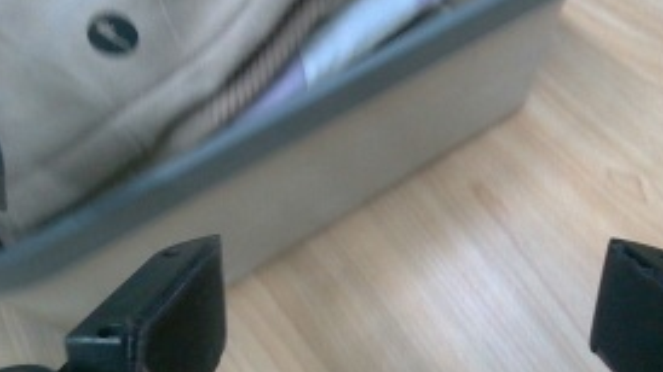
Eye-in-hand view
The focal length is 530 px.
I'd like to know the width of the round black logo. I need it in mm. 14 mm
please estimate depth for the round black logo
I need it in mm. 167 mm
